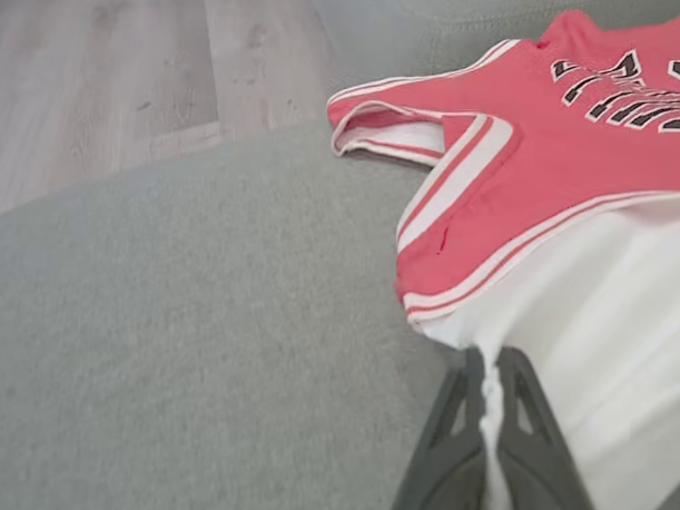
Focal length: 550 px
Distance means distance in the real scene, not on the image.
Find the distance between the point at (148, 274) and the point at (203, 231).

0.034 m

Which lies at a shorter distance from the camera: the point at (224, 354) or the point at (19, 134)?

the point at (224, 354)

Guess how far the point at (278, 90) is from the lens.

1.241 m

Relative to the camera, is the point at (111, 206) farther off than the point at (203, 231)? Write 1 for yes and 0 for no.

1

